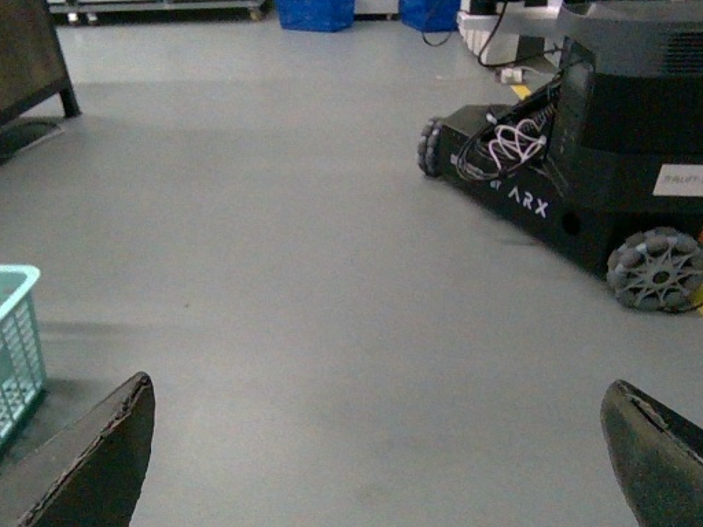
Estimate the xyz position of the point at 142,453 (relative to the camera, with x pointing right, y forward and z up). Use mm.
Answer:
(-36, 92, -33)

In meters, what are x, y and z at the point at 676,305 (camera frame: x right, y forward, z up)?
(0.584, 0.996, -0.076)

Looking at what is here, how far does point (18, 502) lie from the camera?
65 mm

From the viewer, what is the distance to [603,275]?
1059mm

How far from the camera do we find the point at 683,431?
0.275ft

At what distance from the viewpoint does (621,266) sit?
977 mm

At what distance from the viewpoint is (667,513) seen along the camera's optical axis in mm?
83

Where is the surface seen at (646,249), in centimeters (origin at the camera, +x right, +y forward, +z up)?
(50.7, 95.5, 2.5)

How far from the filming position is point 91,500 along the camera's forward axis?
2.96 inches

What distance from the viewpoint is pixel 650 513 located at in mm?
86

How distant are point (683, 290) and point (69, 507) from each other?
1109 millimetres

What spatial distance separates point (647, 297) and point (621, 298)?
0.148ft

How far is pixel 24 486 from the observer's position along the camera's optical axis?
0.068 m

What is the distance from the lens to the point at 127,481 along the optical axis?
0.084 metres
